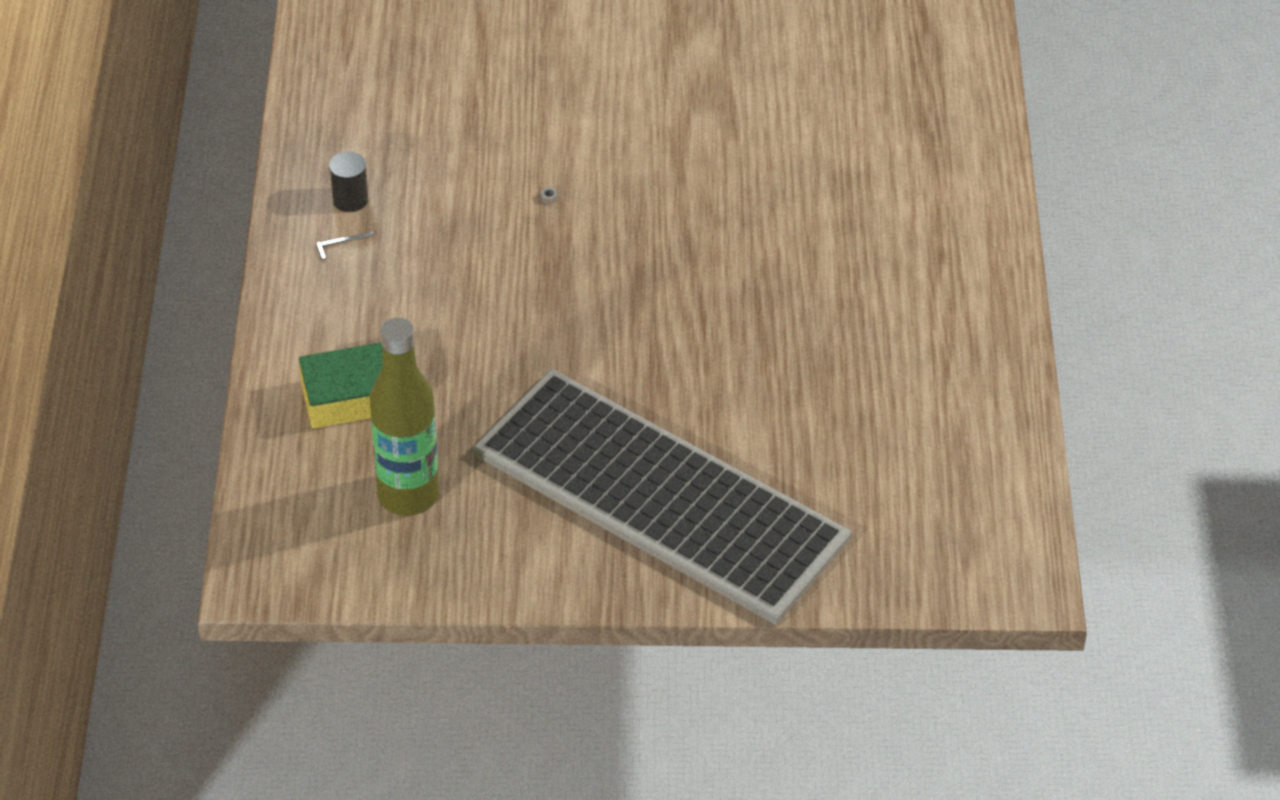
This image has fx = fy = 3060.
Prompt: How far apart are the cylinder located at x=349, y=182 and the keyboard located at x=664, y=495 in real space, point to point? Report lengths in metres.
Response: 0.52 meters

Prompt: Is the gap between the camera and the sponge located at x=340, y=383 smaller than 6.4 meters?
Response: Yes

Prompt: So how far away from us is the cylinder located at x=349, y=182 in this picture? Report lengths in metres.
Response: 3.19 meters

